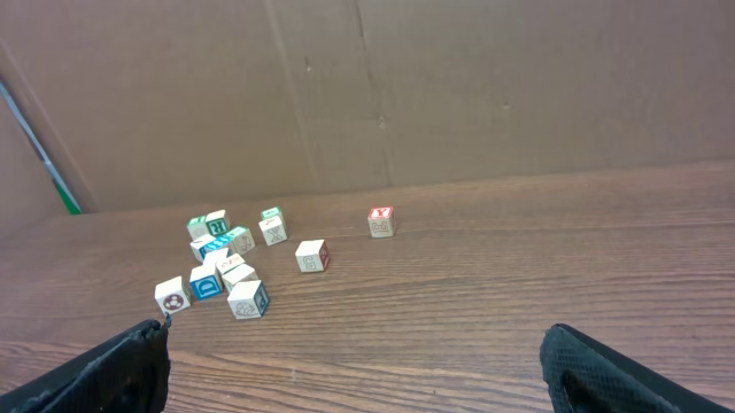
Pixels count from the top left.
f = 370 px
To set a cup at the far right of the pair in the image, next to which object should it go, the small pale cube at x=248, y=299 or the hammer-print cube at x=381, y=218?
a) the small pale cube
b) the hammer-print cube

b) the hammer-print cube

To make the small pale cube at x=248, y=299's bounding box enclose the hammer-print cube at x=381, y=218 as well, do you extend it on the left or right side?
a) left
b) right

b) right

